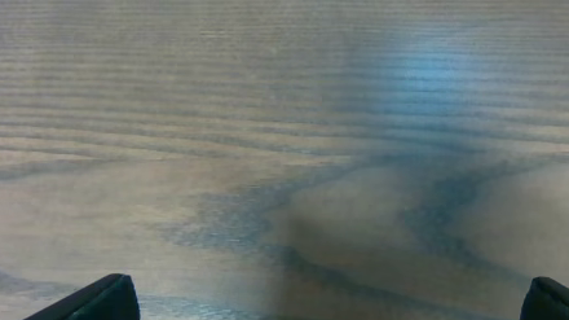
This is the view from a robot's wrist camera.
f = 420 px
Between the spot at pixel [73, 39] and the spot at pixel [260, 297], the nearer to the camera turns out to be the spot at pixel [260, 297].
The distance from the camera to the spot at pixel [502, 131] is 20.3 cm.
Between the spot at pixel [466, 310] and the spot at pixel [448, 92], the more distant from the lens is the spot at pixel [448, 92].
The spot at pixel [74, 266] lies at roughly 21.1 cm from the camera.
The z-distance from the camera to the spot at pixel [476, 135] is 20.5 cm.
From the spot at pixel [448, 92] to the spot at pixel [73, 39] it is 22.3 cm.
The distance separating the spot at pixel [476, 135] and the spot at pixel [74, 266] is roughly 20.7 cm.
